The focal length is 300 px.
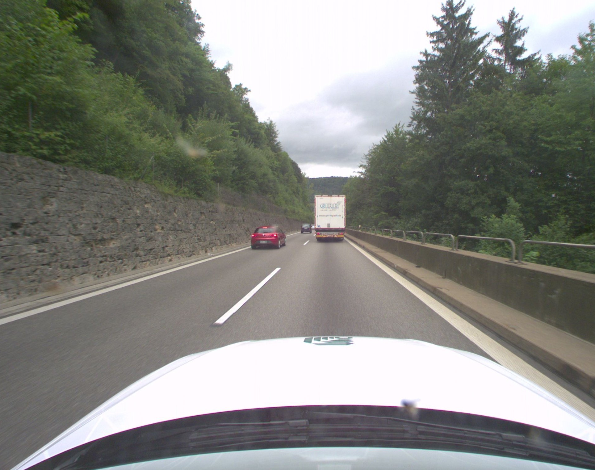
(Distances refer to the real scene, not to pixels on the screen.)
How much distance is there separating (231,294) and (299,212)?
71959mm

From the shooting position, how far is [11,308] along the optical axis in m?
6.06

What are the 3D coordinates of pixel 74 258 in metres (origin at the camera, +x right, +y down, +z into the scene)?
(-5.56, 0.55, 8.14)

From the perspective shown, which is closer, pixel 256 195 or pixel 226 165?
pixel 226 165

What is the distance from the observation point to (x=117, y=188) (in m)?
10.6

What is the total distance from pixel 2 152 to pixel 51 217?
1.64 metres

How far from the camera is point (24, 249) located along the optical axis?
699 centimetres

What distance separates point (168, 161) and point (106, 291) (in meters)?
8.55

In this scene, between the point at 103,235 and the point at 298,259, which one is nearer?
the point at 103,235

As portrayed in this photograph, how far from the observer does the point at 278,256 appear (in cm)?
1442

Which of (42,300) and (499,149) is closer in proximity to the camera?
(42,300)

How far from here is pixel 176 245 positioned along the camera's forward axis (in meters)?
13.2

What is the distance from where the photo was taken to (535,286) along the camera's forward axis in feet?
13.5

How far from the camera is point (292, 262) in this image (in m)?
12.4

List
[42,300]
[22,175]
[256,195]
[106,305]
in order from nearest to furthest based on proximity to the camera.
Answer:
[106,305]
[42,300]
[22,175]
[256,195]

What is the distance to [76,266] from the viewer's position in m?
8.15

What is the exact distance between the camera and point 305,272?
9708mm

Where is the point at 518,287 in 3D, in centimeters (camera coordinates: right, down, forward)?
(351, 81, 447)

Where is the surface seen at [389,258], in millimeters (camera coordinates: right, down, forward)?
(3711, 923, 11653)

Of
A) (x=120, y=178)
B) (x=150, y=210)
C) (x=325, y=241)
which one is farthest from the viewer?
(x=325, y=241)

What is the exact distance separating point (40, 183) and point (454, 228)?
21.2 m

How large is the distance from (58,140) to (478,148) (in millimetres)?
18715

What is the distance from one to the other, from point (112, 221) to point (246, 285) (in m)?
5.23
